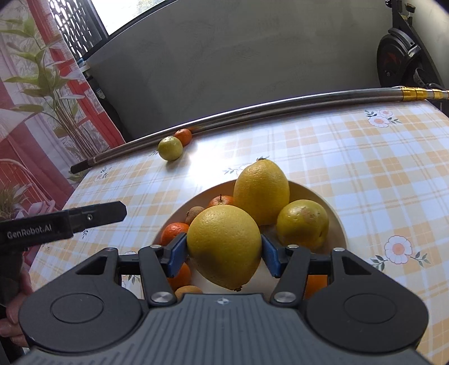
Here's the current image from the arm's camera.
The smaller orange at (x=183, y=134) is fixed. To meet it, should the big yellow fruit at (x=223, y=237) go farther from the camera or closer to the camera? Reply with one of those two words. Farther
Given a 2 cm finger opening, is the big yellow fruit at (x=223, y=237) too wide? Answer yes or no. Yes
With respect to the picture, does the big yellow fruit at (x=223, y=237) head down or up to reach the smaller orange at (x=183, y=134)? Up
